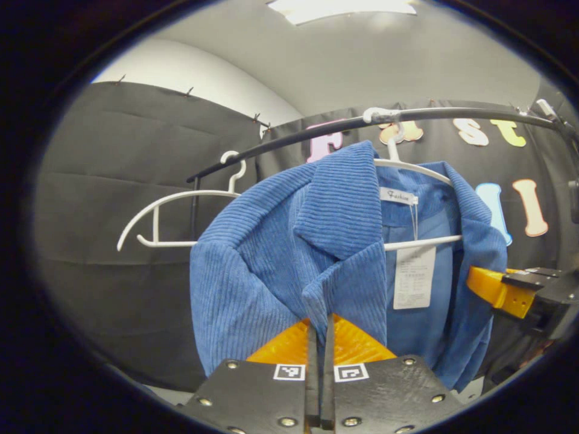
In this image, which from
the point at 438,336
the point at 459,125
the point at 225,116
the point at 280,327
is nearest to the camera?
the point at 280,327

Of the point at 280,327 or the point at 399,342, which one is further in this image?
the point at 399,342

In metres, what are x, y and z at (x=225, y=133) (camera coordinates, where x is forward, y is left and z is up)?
(1.071, 0.419, 0.594)

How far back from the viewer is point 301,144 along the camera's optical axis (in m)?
1.099

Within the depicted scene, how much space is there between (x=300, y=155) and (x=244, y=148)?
38.3cm

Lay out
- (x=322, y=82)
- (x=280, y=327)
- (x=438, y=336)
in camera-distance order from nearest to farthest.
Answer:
(x=280, y=327) < (x=438, y=336) < (x=322, y=82)

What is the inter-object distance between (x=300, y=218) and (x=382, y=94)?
2.828 m

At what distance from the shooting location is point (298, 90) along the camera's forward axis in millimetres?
1996

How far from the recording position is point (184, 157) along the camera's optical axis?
856 millimetres

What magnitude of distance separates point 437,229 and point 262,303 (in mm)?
210

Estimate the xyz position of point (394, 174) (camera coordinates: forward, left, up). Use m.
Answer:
(0.179, -0.111, 0.053)

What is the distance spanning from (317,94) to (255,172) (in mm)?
1876

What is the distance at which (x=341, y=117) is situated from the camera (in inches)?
39.66

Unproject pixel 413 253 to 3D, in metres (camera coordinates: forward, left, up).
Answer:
(0.169, -0.129, -0.044)

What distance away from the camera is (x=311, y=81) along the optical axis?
1.797 metres

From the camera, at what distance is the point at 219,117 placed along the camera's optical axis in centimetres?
104.2

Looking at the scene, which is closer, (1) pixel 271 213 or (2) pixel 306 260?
(2) pixel 306 260

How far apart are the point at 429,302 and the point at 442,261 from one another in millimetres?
57

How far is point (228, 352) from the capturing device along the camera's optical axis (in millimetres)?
97

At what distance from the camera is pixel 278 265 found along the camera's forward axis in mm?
145

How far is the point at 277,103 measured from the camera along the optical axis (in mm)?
1992

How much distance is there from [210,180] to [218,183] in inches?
1.97
